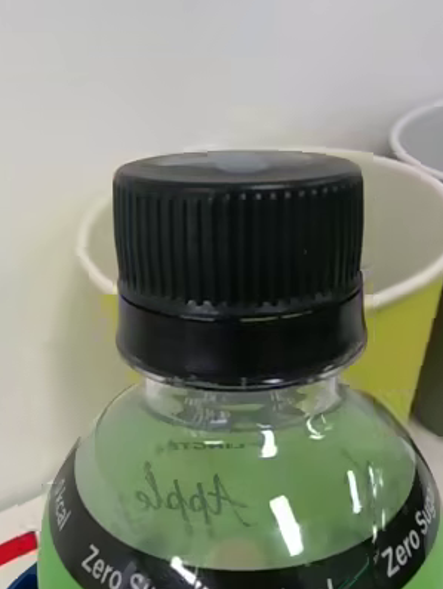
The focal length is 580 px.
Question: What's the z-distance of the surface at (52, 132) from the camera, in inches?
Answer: It's 13.7 inches away.

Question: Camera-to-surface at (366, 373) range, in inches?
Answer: Approximately 10.7 inches.

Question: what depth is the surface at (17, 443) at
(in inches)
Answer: It's roughly 17.2 inches from the lens.

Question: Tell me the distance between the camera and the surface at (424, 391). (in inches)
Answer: I'd estimate 18.1 inches.

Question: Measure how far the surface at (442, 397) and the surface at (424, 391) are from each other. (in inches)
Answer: Straight line: 0.7 inches.

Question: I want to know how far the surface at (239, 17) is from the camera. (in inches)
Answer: The depth is 14.5 inches.

